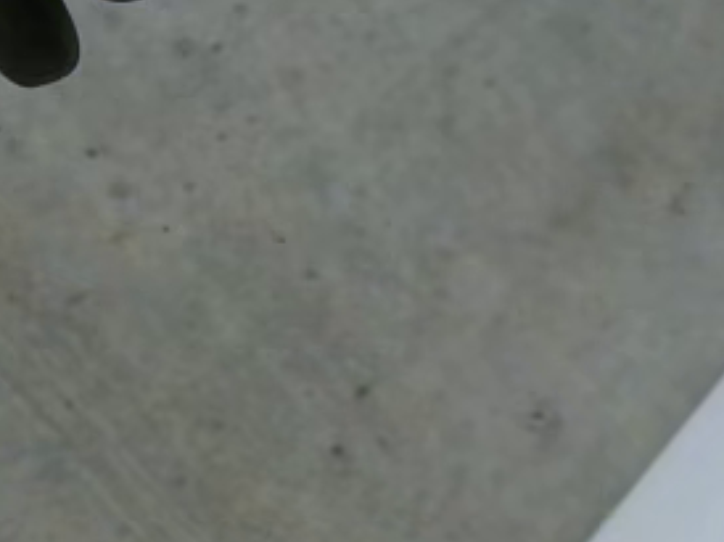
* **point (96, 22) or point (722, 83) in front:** Point (96, 22)
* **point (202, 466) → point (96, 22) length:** 28.0 cm
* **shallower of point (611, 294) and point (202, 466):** Point (202, 466)
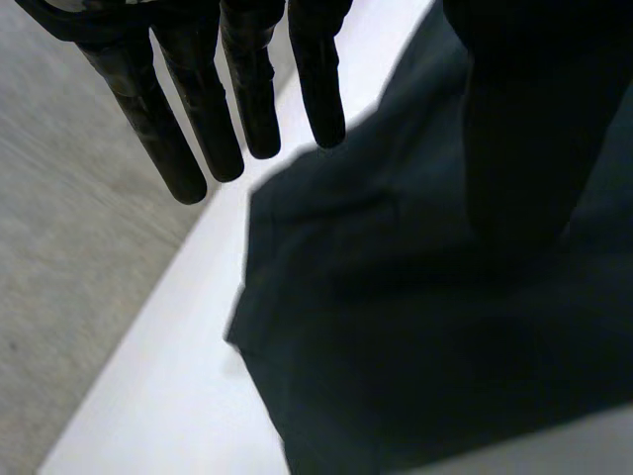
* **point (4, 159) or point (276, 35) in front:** Point (4, 159)
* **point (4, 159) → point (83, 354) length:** 25.2 cm
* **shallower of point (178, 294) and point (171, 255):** Point (178, 294)
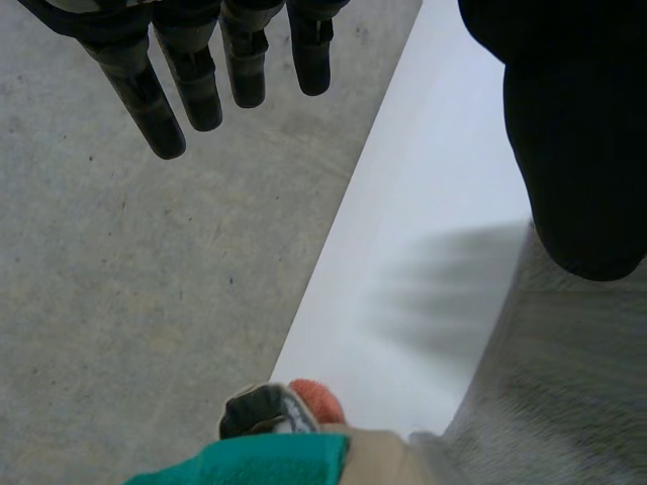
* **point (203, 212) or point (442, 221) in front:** Point (442, 221)
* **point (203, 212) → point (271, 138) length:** 14.0 cm
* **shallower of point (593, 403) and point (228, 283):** Point (593, 403)
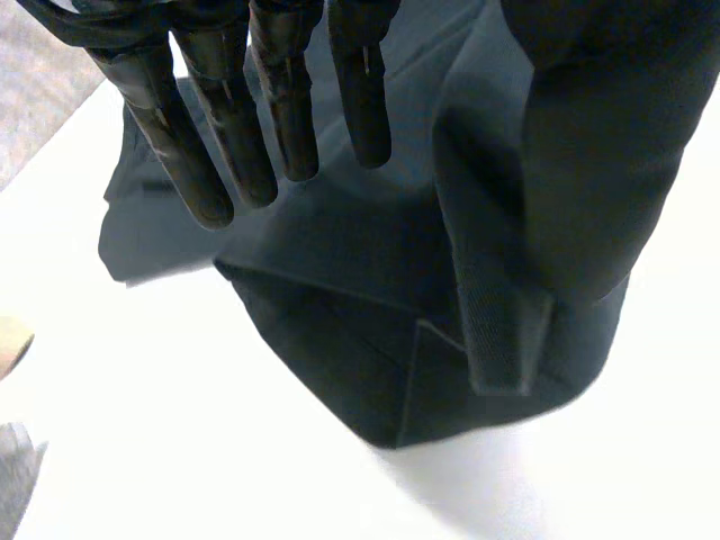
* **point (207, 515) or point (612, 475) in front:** Point (612, 475)
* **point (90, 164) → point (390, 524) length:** 50.1 cm
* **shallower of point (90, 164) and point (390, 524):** Point (390, 524)
